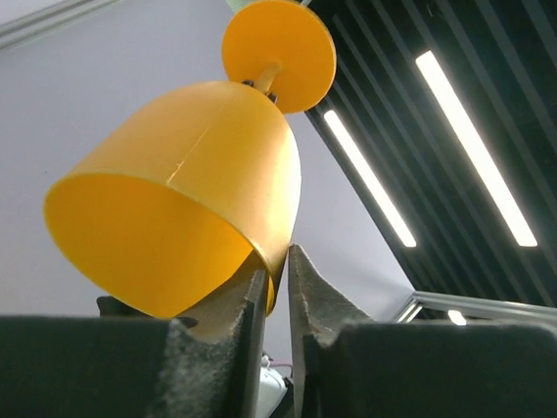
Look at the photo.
Are the camera and pixel (436, 45) separated by more than 3 ft?

yes

What depth does the camera see pixel (80, 135) at?

2.5 ft

the depth at pixel (506, 189)?

6.3 ft

Work out which of pixel (305, 3) and pixel (111, 114) is closer to the camera.

pixel (111, 114)

How far are pixel (201, 46) and pixel (111, 114) from each other?

0.9 ft

